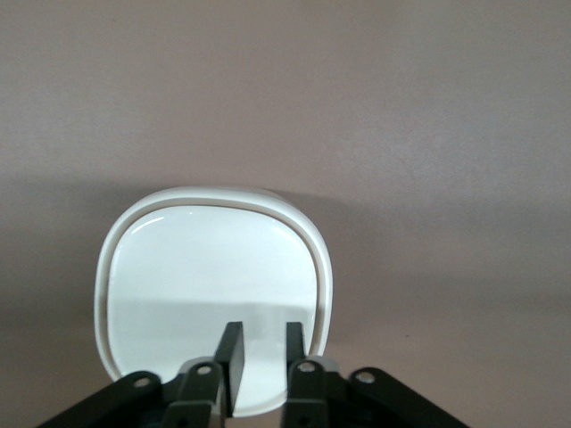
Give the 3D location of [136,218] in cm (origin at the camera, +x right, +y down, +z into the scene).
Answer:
(-8.1, 0.2, 18.1)

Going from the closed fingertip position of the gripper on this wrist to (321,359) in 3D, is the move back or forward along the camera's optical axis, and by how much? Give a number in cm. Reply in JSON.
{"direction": "back", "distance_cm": 2.8}

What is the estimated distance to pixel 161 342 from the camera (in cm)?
18.6

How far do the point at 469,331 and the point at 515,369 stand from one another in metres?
0.066

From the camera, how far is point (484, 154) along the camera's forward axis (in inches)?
12.42

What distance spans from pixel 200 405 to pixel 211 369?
0.074ft

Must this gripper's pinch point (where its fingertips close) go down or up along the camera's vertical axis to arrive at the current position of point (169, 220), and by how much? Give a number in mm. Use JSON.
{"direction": "up", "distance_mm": 50}

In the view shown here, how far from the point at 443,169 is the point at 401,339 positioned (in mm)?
170

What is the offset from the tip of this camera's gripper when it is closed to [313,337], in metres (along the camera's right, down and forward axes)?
(0.023, 0.016, 0.038)

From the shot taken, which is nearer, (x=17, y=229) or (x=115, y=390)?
(x=115, y=390)

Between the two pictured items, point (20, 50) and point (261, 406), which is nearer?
point (261, 406)

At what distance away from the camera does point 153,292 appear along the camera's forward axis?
18.2 cm

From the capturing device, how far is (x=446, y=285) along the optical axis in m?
0.333

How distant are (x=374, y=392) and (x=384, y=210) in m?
0.239

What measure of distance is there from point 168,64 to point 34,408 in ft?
1.171

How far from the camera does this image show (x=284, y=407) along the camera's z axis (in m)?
0.085

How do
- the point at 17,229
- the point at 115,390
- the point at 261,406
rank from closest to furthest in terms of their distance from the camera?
the point at 115,390, the point at 261,406, the point at 17,229

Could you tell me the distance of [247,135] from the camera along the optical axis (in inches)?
12.08

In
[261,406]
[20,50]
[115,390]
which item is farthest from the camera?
[20,50]

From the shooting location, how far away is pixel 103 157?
306 millimetres

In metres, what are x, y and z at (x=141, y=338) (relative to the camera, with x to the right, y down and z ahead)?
(-0.080, 0.067, 0.185)

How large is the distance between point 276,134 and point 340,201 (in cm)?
8.5

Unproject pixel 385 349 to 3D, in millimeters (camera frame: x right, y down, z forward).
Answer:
(96, 134, 340)

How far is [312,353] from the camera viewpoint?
0.640 feet

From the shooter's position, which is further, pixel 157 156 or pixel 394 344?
pixel 394 344

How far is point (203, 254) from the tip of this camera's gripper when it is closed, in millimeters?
54

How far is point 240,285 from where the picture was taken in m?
0.183
